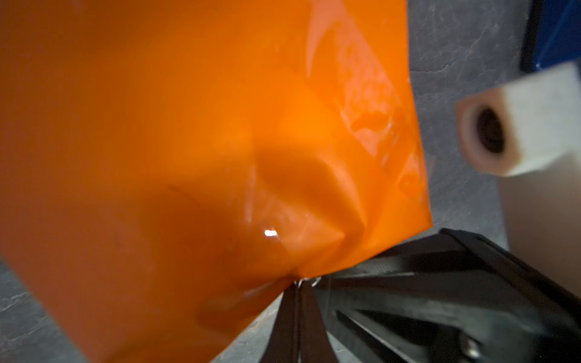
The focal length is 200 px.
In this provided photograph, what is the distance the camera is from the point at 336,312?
3.73 inches

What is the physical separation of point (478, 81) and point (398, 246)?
0.171 metres

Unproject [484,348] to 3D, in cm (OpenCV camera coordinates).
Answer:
(6.7, 5.6, 7.2)

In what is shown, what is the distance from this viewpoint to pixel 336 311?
0.311 ft

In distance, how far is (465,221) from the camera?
0.197 m

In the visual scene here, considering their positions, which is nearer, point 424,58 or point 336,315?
point 336,315

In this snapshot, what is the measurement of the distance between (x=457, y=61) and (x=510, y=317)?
184 millimetres

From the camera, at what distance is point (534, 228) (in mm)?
87

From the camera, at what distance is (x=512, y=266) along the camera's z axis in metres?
0.091

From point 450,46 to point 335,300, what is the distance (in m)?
0.205

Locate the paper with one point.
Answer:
[188, 141]

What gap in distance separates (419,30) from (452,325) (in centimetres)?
18.5

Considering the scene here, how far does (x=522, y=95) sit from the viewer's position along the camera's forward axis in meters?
0.066

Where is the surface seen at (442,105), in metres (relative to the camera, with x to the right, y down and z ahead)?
(0.126, -0.058, 0.174)

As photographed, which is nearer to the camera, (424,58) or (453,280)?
(453,280)

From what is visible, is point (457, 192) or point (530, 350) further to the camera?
point (457, 192)

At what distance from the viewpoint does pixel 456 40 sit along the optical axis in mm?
170

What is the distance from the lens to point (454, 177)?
0.188m
